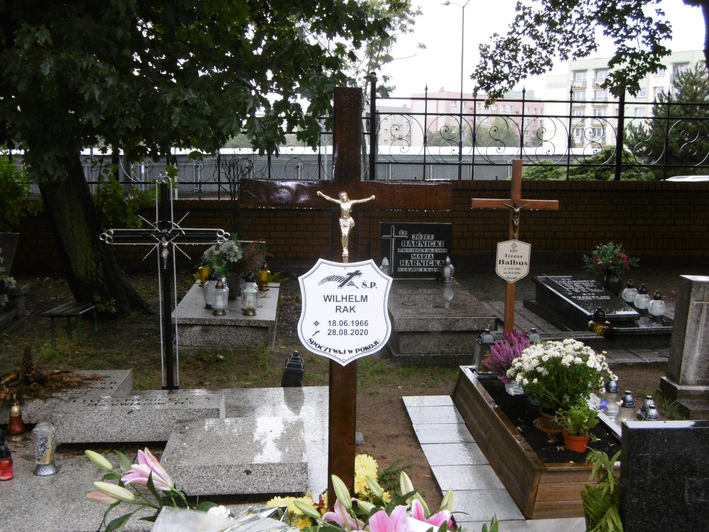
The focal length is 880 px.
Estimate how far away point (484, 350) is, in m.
4.973
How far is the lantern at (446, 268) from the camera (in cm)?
781.2
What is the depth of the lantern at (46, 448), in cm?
383.2
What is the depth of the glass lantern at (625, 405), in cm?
492.7
